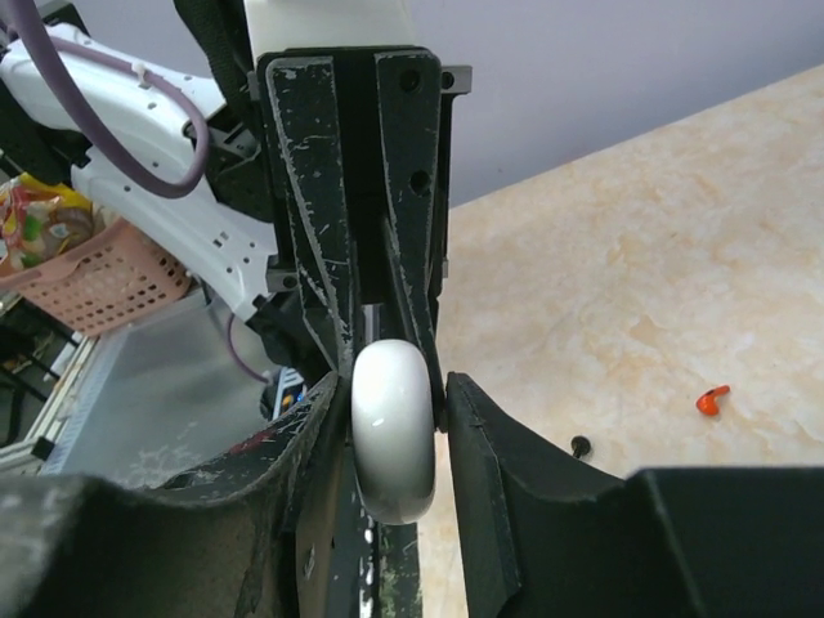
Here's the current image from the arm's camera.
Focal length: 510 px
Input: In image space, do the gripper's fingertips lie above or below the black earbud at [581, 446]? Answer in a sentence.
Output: The gripper's fingertips appear above the black earbud at [581, 446] in the picture.
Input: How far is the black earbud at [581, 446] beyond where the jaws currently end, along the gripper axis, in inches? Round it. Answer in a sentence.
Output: Ignoring sideways offset, the black earbud at [581, 446] is ahead of the fingertips along the tool axis by 4 in.
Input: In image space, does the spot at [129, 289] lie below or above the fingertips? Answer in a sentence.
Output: The spot at [129, 289] appears above the fingertips in the image.
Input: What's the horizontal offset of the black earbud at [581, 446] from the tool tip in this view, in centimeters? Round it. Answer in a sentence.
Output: The lateral shift required before the jaws line up with the black earbud at [581, 446] is 14 cm to the right.
